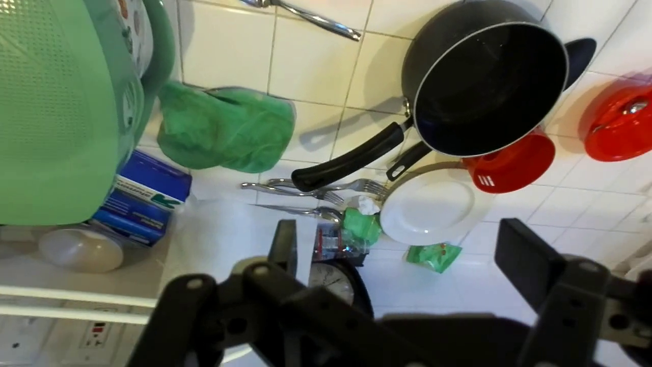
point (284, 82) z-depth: 0.513 m
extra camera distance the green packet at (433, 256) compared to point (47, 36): 0.523 m
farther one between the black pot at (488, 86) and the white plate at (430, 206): the white plate
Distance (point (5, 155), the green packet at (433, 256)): 0.684 m
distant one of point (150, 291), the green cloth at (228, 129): point (150, 291)
